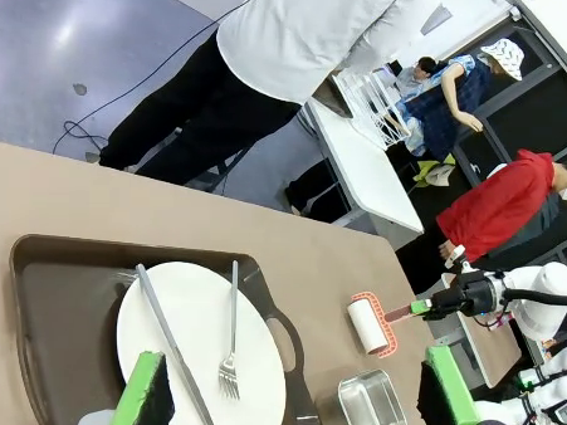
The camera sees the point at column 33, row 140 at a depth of 5.0 feet.
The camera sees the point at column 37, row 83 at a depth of 5.4 feet.
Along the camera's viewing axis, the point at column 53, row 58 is 5.9 feet out.
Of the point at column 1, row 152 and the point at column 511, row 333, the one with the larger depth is the point at column 511, row 333.
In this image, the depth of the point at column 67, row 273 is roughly 1.5 feet.
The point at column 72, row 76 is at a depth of 6.1 feet.
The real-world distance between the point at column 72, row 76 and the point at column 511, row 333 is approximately 9.1 feet.
